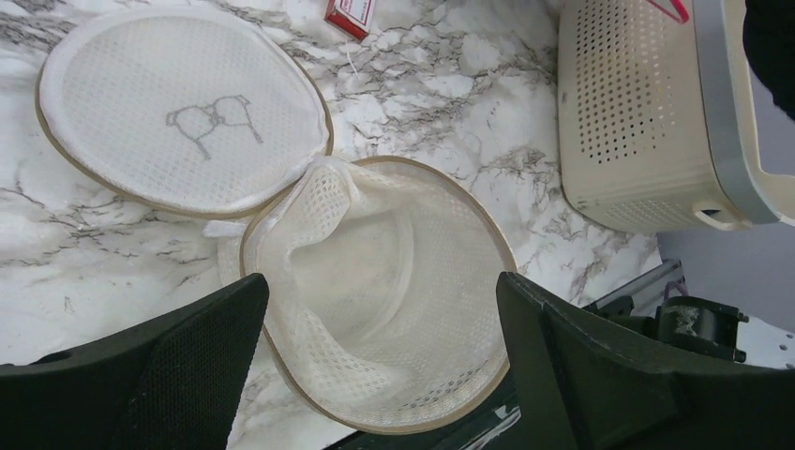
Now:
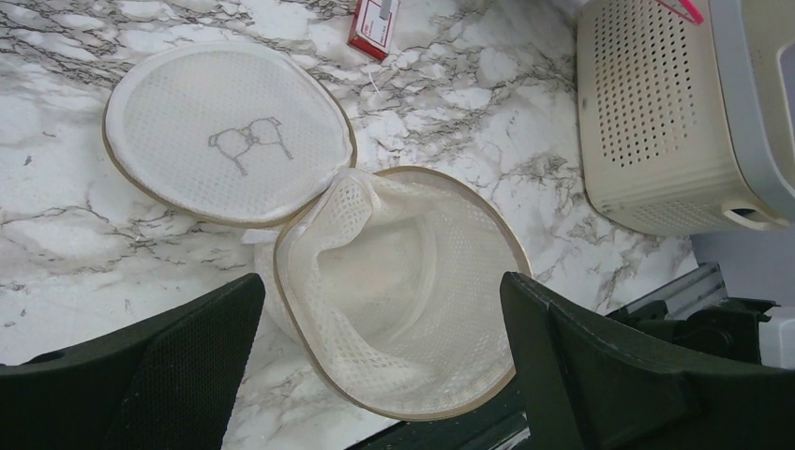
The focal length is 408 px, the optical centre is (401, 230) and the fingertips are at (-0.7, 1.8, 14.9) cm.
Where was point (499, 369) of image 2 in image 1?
[482, 376]
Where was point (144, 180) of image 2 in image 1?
[88, 161]
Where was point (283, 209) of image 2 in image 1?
[251, 199]
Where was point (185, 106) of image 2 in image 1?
[138, 77]
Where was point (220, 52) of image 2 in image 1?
[181, 17]
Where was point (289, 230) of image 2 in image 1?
[258, 222]
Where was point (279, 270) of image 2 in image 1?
[247, 267]
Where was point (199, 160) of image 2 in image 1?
[155, 141]
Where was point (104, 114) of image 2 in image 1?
[38, 81]
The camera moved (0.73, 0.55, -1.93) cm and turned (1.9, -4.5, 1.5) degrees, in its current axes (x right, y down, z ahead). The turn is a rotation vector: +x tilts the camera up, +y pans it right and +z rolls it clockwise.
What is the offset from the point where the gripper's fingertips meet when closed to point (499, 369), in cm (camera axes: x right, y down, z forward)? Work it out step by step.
Same point in image 1: (482, 376)
Lens distortion: small
With the camera's turn undone = (482, 376) rotated by (-1.9, 4.5, -1.5) degrees = (521, 392)
Shift in y = 392 - 369 = 23 px
Pixels from centre = 392 - 230 = 162 px
Depth = (focal length * move down - pixels from centre * move ahead) / shift = (408 * 0.55 - 162 * (-1.93)) / 23 = (224.4 - (-312.66)) / 23 = 537.06 / 23 = 23.4 cm
Right of the camera = (x - centre x) * depth / focal length = (499 - 401) * 23.4 / 408 = 5.6 cm
Down from the camera = (y - centre y) * depth / focal length = (369 - 230) * 23.4 / 408 = 8.0 cm
From the fingertips = (right, down, depth) - fingertips = (5.6, 8.0, 23.4) - (-0.7, 1.8, 14.9) = (6.3, 6.2, 8.5) cm
Would the fingertips close on that exact spot? no
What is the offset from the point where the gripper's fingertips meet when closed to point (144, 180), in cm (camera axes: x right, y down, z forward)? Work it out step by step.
Same point in image 1: (88, 161)
Lens distortion: small
With the camera's turn undone = (88, 161) rotated by (-1.9, 4.5, -1.5) degrees = (136, 186)
Shift in x = 136 - 144 = -8 px, too small to triangulate
Estimated depth ≈ 23.5 cm
Right of the camera = (x - centre x) * depth / focal length = (144 - 401) * 23.5 / 408 = -14.8 cm
Down from the camera = (y - centre y) * depth / focal length = (180 - 230) * 23.5 / 408 = -2.9 cm
From the fingertips = (right, down, depth) - fingertips = (-14.8, -2.9, 23.5) - (-0.7, 1.8, 14.9) = (-14.1, -4.7, 8.6) cm
Would the fingertips close on that exact spot? no
